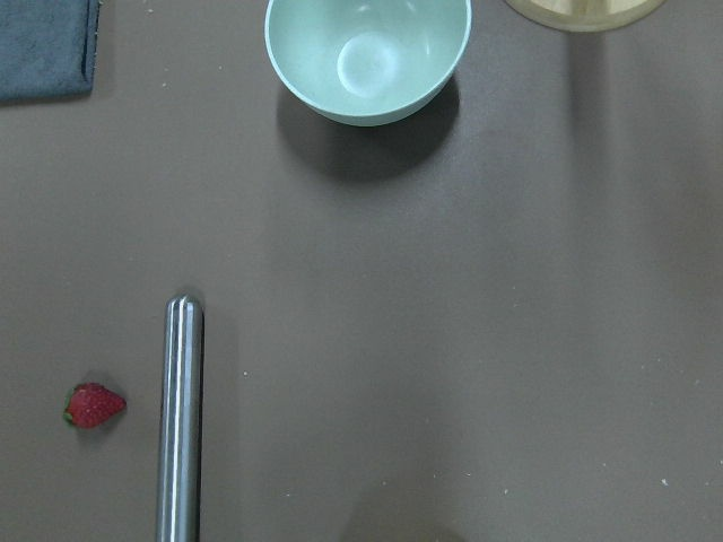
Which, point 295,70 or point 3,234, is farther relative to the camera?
point 3,234

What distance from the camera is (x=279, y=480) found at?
34.9 cm

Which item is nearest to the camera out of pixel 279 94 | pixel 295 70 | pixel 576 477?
pixel 576 477

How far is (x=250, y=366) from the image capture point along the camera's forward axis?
1.197ft

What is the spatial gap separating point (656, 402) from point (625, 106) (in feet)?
0.659

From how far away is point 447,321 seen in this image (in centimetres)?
35.4

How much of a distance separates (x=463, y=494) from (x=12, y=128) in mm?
440

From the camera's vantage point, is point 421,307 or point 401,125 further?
point 401,125

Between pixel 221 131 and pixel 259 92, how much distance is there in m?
0.042

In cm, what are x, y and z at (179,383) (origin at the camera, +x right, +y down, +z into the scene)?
(-12.3, 7.6, 35.0)

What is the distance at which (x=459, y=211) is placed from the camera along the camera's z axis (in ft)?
1.200

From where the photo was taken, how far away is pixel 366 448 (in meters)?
0.346

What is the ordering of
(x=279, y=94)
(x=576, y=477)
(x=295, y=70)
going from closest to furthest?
(x=576, y=477) → (x=295, y=70) → (x=279, y=94)

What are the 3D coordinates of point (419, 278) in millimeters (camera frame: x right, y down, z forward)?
(39, 6, 361)

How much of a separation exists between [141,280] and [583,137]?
1.092 ft

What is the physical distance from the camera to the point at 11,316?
392 millimetres

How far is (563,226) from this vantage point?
1.166 ft

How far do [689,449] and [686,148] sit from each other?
19.8 centimetres

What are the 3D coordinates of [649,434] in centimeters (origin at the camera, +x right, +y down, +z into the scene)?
(18.0, 10.4, 32.8)

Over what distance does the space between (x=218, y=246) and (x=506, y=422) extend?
9.23 inches

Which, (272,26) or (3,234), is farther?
(3,234)

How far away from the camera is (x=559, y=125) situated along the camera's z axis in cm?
36.7

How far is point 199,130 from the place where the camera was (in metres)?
0.400
